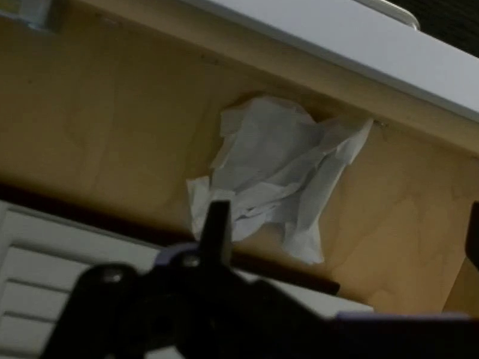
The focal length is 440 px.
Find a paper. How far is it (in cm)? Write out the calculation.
Pixel: (285, 156)
Edge pixels: (262, 224), (291, 102)
Size in the image = √((291 − 262)² + (224 − 102)²) = 125 px
Physical size ≈ 7.1 cm
Distance from the camera = focal length × physical size / size in the image = 440 × 7.1 / 125 = 25.0 cm
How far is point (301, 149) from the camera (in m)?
0.248
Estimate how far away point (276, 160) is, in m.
0.246
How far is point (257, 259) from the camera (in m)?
0.276
